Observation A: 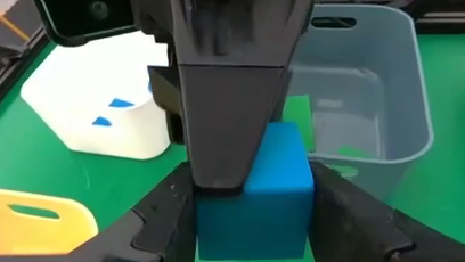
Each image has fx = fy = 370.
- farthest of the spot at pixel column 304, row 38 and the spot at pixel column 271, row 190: the spot at pixel column 304, row 38
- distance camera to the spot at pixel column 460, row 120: 14in
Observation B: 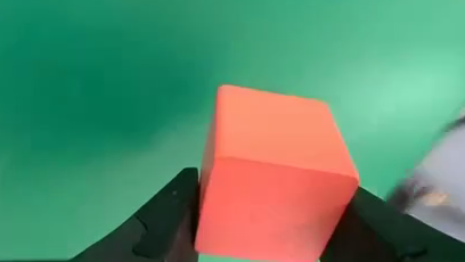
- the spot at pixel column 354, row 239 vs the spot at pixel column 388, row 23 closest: the spot at pixel column 354, row 239
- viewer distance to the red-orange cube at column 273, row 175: 3in
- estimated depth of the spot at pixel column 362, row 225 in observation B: 3in
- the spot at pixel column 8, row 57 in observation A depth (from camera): 19in
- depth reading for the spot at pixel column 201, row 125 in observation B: 5in
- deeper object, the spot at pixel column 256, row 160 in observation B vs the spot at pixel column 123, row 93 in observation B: the spot at pixel column 123, row 93 in observation B
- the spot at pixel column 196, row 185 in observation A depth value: 3in
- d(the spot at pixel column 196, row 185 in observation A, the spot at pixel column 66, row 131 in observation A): 12in
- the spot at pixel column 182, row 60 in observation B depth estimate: 4in
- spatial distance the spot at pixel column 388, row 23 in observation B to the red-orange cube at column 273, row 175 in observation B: 4in
